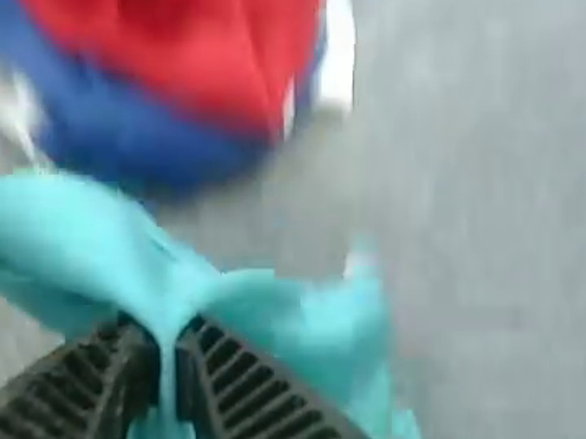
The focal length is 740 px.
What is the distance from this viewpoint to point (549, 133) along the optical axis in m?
0.426

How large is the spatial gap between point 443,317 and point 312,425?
28.8 cm

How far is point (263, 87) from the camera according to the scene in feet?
1.208

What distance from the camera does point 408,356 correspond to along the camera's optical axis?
1.218ft

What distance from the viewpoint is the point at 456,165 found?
0.411 m

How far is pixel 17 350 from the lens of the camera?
342mm

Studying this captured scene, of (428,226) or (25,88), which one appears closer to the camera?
(25,88)

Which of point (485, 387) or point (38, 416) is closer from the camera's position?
point (38, 416)

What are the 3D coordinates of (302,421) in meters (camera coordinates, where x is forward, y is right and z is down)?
(0.103, 0.001, 0.028)

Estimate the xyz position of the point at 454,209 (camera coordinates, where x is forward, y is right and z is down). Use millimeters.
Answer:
(402, 84, -5)

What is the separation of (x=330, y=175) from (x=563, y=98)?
143mm

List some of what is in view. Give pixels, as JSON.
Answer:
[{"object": "teal shirt", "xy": [44, 235]}]

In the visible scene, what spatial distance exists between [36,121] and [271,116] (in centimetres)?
11.8

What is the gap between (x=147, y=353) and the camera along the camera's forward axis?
123mm

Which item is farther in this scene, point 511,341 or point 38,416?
point 511,341

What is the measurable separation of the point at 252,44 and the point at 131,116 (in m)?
0.071

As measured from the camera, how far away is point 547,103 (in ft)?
1.418

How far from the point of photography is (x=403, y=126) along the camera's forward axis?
1.357ft
